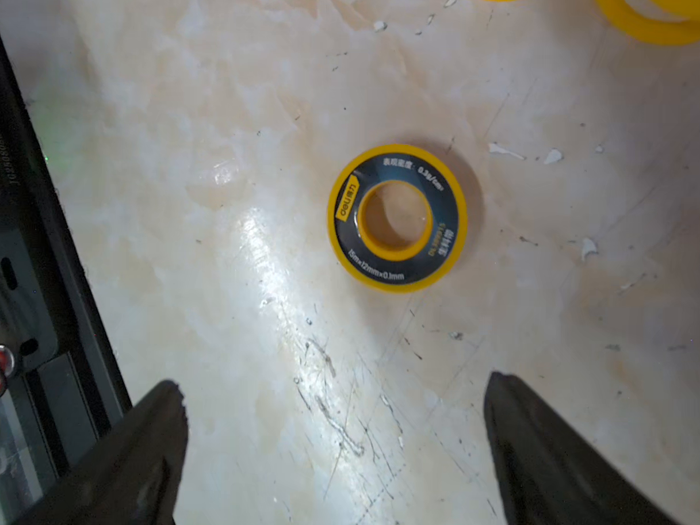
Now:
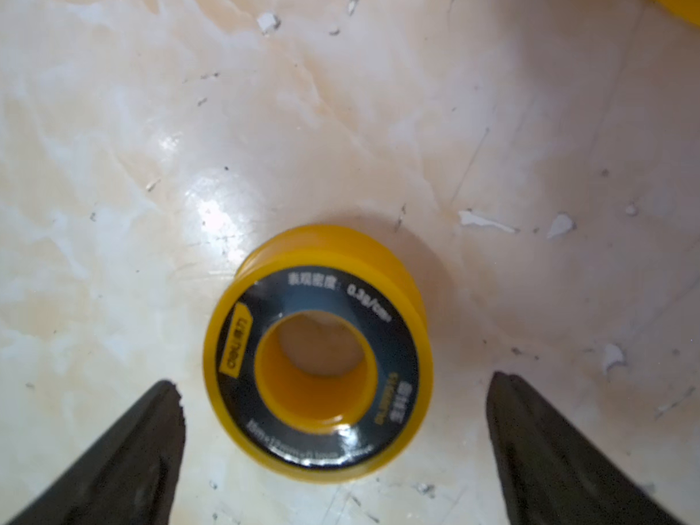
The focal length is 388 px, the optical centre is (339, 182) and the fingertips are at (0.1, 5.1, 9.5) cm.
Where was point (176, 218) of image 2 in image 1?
[310, 137]
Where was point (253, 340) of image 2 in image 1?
[358, 198]
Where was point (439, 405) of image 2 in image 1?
[469, 270]
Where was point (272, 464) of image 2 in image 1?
[359, 277]
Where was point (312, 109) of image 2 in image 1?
[401, 76]
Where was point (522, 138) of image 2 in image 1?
[530, 100]
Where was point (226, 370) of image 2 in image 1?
[340, 216]
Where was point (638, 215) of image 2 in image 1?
[604, 153]
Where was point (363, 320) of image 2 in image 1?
[426, 189]
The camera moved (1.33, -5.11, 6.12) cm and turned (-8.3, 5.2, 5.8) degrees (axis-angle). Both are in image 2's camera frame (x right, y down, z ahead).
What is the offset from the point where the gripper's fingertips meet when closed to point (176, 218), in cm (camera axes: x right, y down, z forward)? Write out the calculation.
In image 1: (310, 137)
Lens distortion: small
With the camera's turn undone = (310, 137) rotated by (8.3, -5.2, -5.8) degrees = (265, 83)
Parallax in y = 83 - 218 = -135 px
Pixels from centre = 83 - 182 = -99 px
Depth = (focal length * move down - pixels from centre * move ahead) / parallax = (388 * (-5.11) - (-99) * 6.12) / (-135) = (-1982.68 - (-605.88)) / (-135) = -1376.8 / (-135) = 10.2 cm
Right of the camera = (x - centre x) * depth / focal length = (176 - 339) * 10.2 / 388 = -4.3 cm
Down from the camera = (y - centre y) * depth / focal length = (218 - 182) * 10.2 / 388 = 0.9 cm
Offset = (right, down, depth) - fingertips = (-4.3, 0.9, 10.2) - (0.1, 5.1, 9.5) = (-4.4, -4.2, 0.7) cm
Would the fingertips close on that exact spot? no
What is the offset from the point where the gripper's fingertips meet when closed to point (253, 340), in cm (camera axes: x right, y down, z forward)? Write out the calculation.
In image 1: (358, 198)
Lens distortion: small
With the camera's turn undone = (358, 198) rotated by (8.3, -5.2, -5.8) degrees = (321, 141)
Parallax in y = 141 - 340 = -199 px
Pixels from centre = 141 - 182 = -41 px
Depth = (focal length * move down - pixels from centre * move ahead) / parallax = (388 * (-5.11) - (-41) * 6.12) / (-199) = (-1982.68 - (-250.92)) / (-199) = -1731.76 / (-199) = 8.7 cm
Right of the camera: about -1.9 cm
Down from the camera: about 3.3 cm
Offset = (right, down, depth) - fingertips = (-1.9, 3.3, 8.7) - (0.1, 5.1, 9.5) = (-2.0, -1.8, -0.8) cm
Would the fingertips close on that exact spot? no
